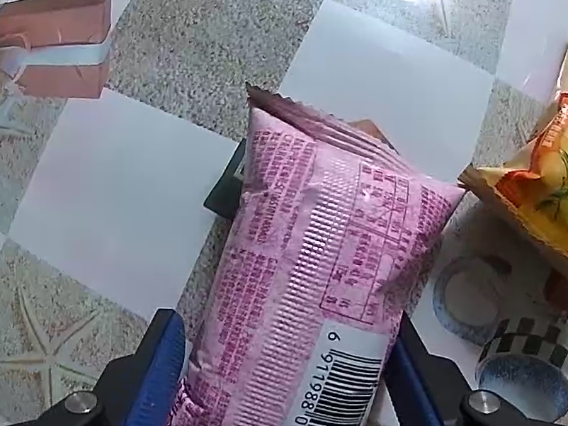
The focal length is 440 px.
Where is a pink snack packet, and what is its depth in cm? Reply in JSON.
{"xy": [321, 288], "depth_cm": 9.0}
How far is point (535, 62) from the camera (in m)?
0.136
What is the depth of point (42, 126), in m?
0.135
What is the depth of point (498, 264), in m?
0.126
